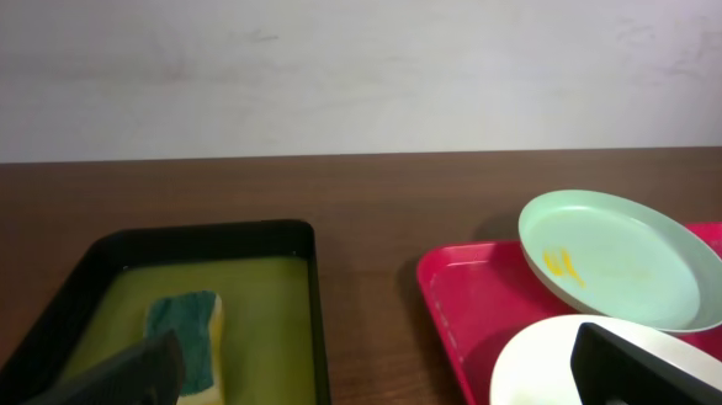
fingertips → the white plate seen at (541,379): 0.234 m.
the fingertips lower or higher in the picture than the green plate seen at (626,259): Lower.
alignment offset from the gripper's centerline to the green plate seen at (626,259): 0.249 m to the right; 0.150 m down.
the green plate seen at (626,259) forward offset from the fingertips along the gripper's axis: 0.267 m.
